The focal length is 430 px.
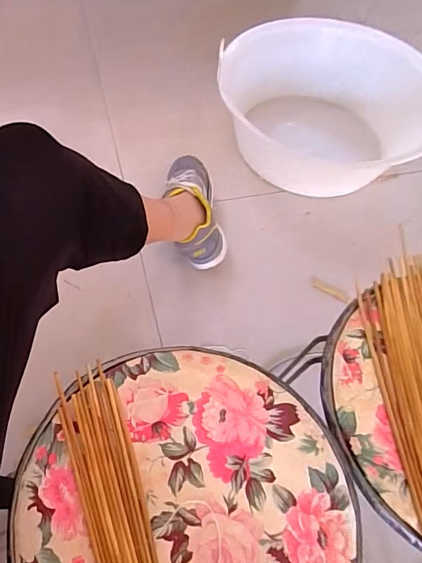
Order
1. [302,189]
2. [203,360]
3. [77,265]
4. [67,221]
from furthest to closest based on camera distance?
[302,189] > [77,265] > [67,221] > [203,360]

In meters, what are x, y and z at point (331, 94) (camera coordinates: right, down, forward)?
(0.282, -0.456, 1.140)

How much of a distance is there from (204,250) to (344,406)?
445 millimetres

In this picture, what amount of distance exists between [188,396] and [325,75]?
38.80 inches

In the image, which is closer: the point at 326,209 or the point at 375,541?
the point at 375,541

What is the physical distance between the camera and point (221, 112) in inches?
78.48

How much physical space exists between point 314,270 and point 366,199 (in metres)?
0.231

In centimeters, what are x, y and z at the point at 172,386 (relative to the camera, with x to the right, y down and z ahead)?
(-3.8, 9.8, 39.0)

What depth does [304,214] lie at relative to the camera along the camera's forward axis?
0.949m

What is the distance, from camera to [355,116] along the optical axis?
3.783ft

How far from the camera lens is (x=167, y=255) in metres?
0.822

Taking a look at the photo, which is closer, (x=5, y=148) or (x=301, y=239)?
(x=5, y=148)

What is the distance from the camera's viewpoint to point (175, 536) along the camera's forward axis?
0.329 m

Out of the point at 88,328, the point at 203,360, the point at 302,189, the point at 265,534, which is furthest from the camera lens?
the point at 302,189

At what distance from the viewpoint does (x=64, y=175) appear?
49.4 centimetres

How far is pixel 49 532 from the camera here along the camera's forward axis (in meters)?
0.316

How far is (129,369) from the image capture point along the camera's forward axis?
39.3 cm

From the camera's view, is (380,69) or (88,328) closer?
(88,328)

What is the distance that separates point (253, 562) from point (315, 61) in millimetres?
1091

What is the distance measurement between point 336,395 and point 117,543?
0.235 metres

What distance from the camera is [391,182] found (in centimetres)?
102.7

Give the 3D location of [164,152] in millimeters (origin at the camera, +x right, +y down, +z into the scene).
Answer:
(-247, -621, 2105)

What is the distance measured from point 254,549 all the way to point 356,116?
3.520 ft
